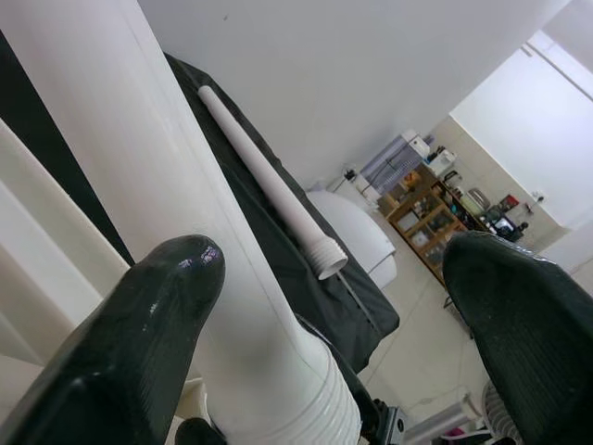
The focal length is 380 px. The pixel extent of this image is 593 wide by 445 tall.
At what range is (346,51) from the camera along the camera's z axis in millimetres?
899

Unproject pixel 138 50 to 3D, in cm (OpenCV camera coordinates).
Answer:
(-4.7, -4.9, 10.8)

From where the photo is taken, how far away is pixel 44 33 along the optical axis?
101 millimetres

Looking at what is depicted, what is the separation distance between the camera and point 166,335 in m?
0.066

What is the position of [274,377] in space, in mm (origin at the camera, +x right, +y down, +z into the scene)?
(-8, 49, 118)

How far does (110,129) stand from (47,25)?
0.032m

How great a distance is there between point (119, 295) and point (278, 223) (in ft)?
1.476

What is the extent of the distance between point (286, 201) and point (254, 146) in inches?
4.18

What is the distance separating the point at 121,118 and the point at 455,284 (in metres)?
0.099

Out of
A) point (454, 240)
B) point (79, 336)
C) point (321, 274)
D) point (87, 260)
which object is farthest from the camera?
point (321, 274)

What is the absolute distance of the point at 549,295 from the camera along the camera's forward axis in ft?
0.209

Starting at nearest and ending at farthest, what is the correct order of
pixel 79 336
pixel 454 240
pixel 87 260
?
pixel 79 336, pixel 454 240, pixel 87 260

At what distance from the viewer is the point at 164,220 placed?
105 mm

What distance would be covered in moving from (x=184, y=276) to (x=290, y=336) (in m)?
0.053

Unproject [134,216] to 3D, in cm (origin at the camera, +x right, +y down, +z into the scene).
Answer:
(-4.6, -0.1, 10.6)

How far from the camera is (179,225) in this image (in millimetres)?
105

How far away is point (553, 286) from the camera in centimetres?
6.5

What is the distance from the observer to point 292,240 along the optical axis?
20.52 inches

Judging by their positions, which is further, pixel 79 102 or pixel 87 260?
pixel 87 260

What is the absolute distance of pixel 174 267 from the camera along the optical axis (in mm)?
76

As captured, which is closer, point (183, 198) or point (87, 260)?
point (183, 198)

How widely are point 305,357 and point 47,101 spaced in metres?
0.110

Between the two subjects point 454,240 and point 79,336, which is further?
point 454,240
